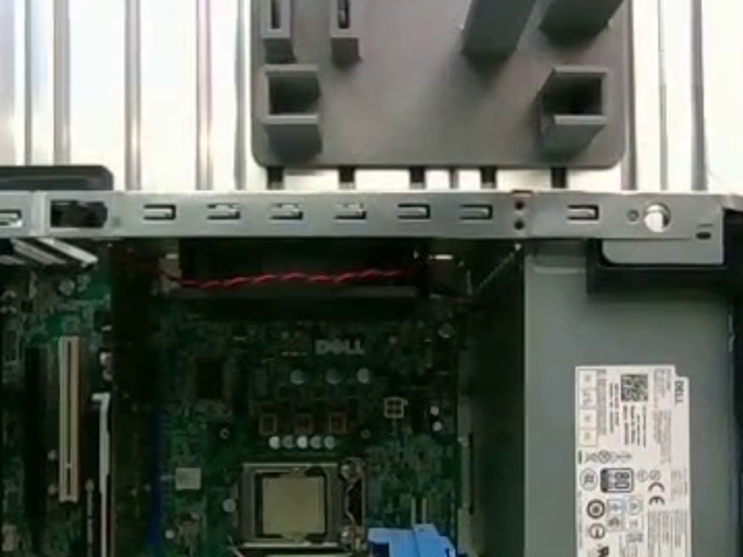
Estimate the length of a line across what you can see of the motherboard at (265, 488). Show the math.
Real size ≈ 24.2 cm
Endpoints: (6, 487), (461, 490)
Size in pixels = √((461 − 6)² + (490 − 487)²) = 455 px
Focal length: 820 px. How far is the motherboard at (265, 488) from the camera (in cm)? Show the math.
Depth = focal length × real size / size in pixels = 820 × 24.2 / 455 = 43.6 cm
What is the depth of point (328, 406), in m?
0.44
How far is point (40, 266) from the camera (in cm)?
43.4
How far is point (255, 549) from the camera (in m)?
0.43
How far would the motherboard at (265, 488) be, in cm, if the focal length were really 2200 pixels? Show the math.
Depth = focal length × real size / size in pixels = 2200 × 24.2 / 455 = 117.0 cm
